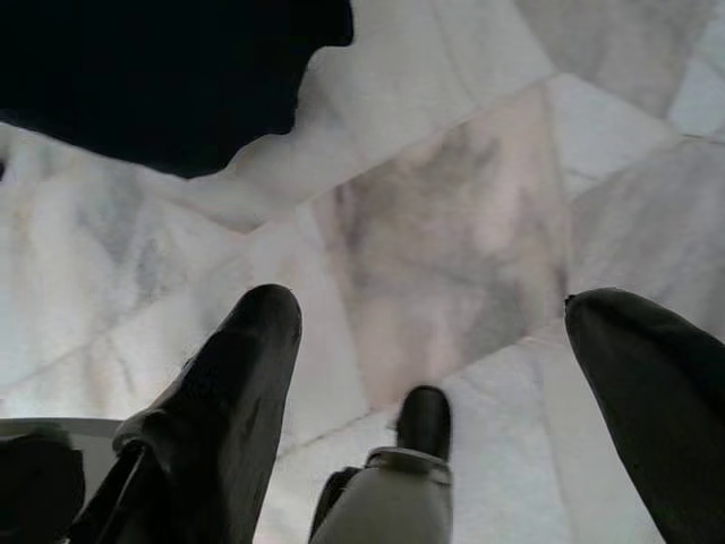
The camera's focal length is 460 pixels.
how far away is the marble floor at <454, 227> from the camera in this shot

63.2 centimetres

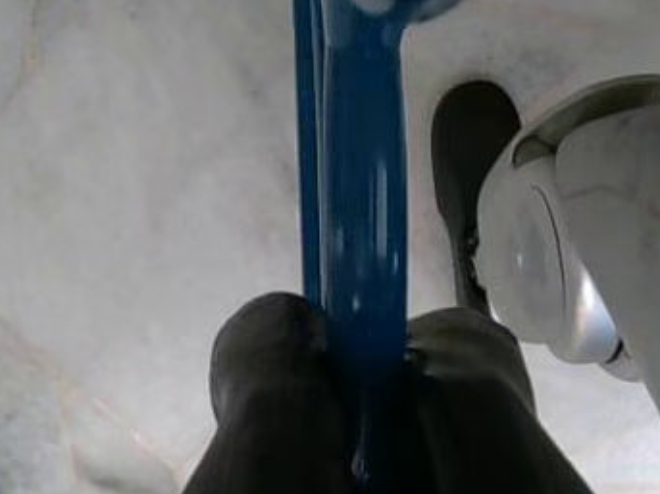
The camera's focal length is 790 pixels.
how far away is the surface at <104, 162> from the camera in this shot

61.5 centimetres

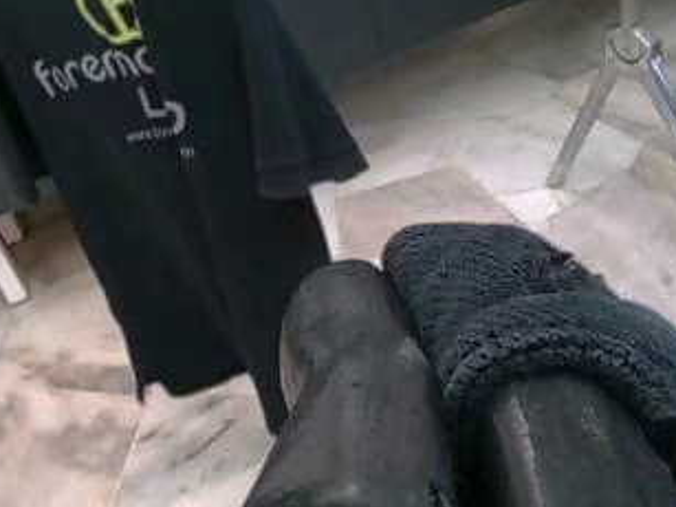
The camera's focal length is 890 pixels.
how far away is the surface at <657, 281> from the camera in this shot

123.6 centimetres

